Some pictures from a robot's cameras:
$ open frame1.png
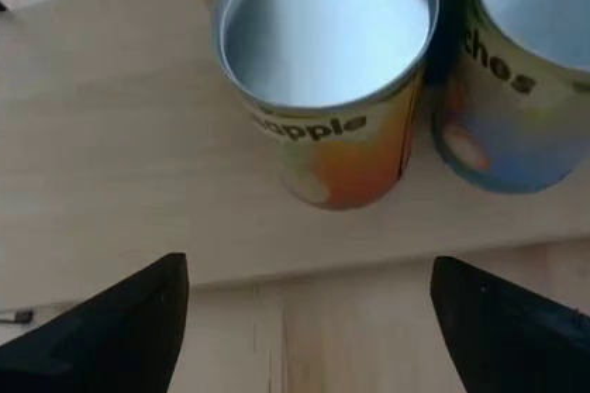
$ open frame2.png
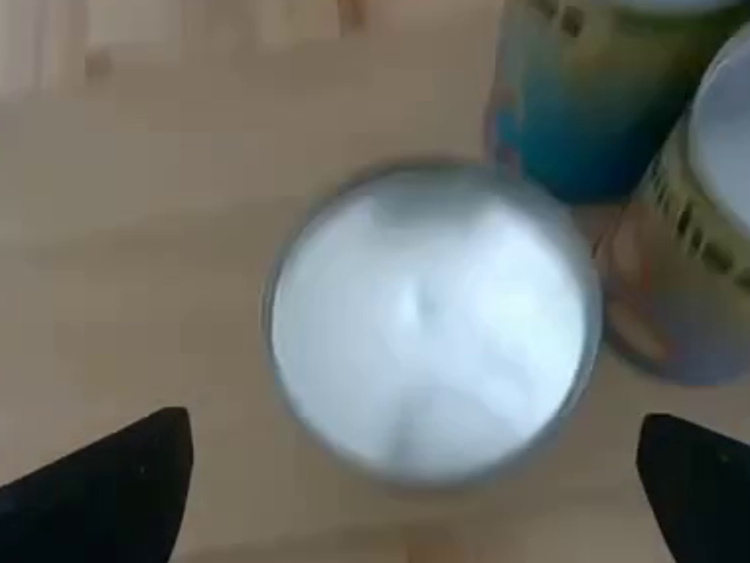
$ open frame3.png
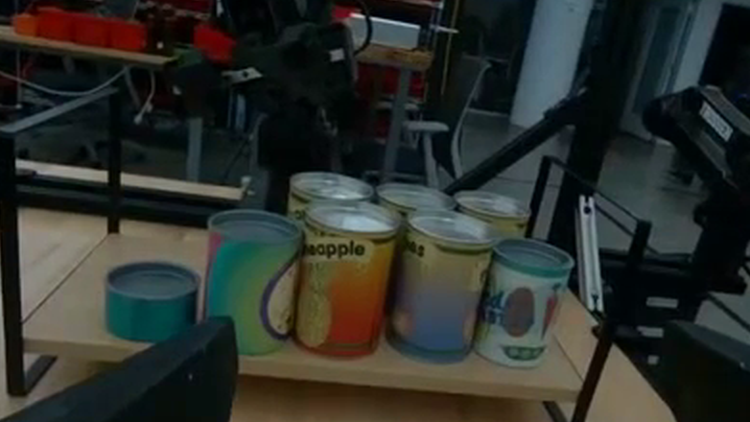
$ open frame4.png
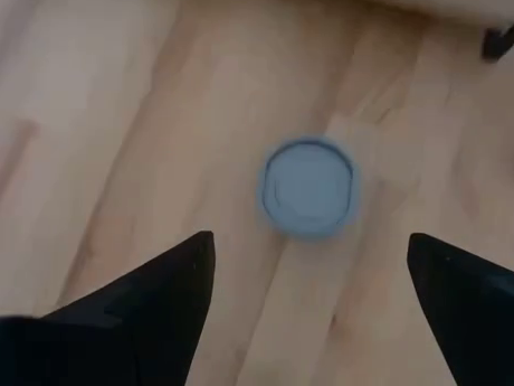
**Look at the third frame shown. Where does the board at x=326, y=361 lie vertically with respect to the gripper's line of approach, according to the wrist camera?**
down by 17.1 cm

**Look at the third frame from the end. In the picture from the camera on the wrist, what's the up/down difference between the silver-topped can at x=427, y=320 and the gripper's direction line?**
up by 1.4 cm

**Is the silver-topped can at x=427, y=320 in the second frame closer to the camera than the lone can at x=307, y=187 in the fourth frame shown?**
yes

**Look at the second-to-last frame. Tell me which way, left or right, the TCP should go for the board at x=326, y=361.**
left

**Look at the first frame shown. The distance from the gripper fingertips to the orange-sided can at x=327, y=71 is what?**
about 5.7 cm

